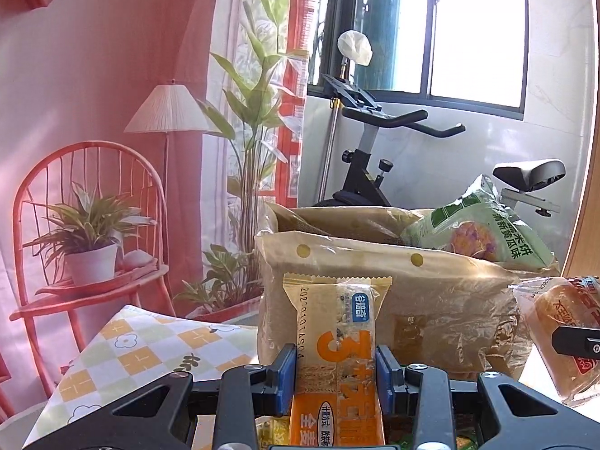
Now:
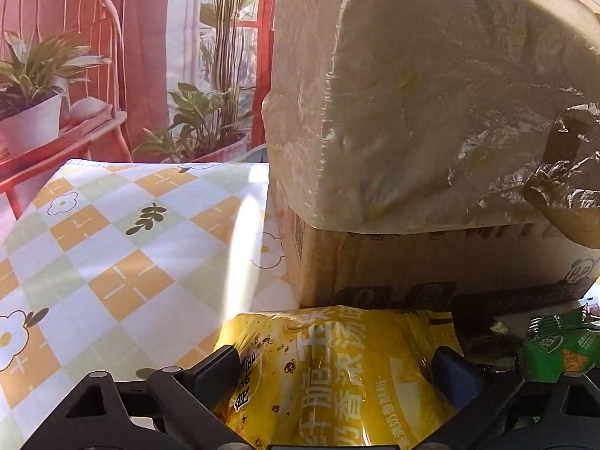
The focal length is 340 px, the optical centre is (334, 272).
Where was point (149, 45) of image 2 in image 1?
[187, 211]
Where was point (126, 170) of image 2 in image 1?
[171, 323]
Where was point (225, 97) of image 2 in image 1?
[249, 257]
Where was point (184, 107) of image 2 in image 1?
[215, 265]
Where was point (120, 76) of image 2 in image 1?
[164, 235]
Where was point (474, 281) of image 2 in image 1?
hidden
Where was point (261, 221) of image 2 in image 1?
hidden
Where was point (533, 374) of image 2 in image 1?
out of view
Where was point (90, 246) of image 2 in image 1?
[148, 375]
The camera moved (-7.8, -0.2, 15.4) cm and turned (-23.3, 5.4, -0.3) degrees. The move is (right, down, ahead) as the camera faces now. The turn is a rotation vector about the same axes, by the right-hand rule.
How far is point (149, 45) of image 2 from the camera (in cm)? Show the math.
Match in image 1: (187, 211)
Lens distortion: too large to triangulate
Depth ≈ 50.0 cm
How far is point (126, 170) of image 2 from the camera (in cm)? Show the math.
Match in image 1: (171, 323)
Lens distortion: too large to triangulate
Depth ≈ 33.5 cm
